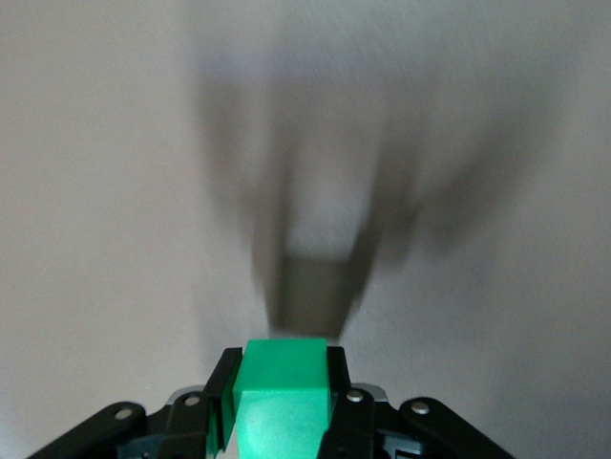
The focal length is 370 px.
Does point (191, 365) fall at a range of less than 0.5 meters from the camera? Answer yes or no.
yes

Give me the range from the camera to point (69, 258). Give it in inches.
Looks like 7.5 inches.

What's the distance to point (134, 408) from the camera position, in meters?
That's 0.110 meters.

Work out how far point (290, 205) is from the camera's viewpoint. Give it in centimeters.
It's roughly 16.0 centimeters from the lens.

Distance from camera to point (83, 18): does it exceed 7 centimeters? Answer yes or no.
yes

